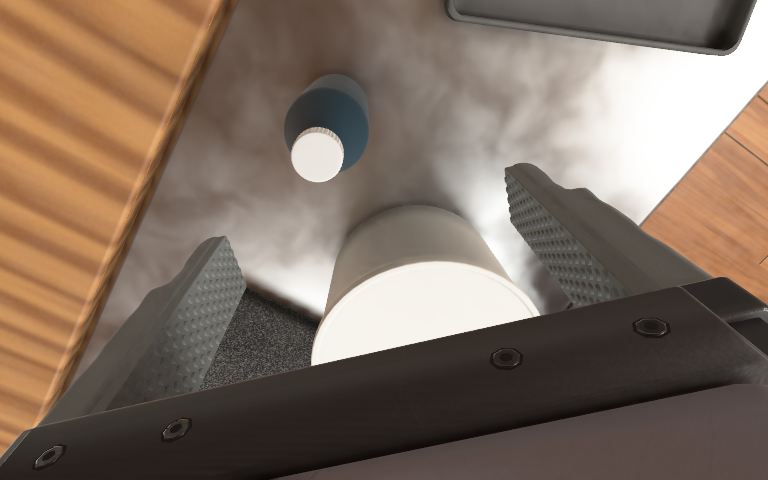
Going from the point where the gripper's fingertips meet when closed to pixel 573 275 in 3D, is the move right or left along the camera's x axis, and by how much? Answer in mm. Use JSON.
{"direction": "right", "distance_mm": 56}

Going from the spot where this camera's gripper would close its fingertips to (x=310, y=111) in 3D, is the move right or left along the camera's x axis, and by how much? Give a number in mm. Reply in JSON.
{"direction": "left", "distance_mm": 49}

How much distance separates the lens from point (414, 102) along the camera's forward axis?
1.661 feet

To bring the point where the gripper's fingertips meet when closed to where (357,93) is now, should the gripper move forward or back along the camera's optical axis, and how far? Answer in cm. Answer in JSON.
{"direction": "forward", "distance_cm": 23.4}

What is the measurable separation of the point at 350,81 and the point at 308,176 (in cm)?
19.0

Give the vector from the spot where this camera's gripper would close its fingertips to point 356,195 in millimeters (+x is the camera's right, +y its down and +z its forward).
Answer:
(-27, -48, 361)

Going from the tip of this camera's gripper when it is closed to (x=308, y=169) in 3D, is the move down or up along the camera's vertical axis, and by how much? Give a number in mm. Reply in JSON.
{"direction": "up", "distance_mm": 42}

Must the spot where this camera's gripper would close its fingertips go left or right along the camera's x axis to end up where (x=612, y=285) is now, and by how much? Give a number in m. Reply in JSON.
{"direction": "right", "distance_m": 0.055}

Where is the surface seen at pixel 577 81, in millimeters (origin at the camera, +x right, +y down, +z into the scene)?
(209, -171, 504)

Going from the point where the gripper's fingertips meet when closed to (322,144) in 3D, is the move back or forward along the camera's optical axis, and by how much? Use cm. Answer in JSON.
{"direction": "forward", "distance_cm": 11.6}

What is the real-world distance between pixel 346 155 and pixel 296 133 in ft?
0.131

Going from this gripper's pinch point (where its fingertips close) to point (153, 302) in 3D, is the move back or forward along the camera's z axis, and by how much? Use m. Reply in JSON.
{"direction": "back", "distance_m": 0.045}

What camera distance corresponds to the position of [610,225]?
0.116 meters

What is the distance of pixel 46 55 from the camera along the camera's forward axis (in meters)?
0.456

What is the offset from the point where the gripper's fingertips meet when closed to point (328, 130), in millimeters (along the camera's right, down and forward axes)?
(-31, -68, 125)

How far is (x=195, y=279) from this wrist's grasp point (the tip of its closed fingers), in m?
0.067

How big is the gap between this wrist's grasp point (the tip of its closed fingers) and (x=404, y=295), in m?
0.231

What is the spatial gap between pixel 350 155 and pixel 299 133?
43 mm

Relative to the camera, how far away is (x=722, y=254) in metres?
1.651

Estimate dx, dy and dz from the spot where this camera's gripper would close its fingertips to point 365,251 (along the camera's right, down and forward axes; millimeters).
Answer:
(-13, 16, 285)
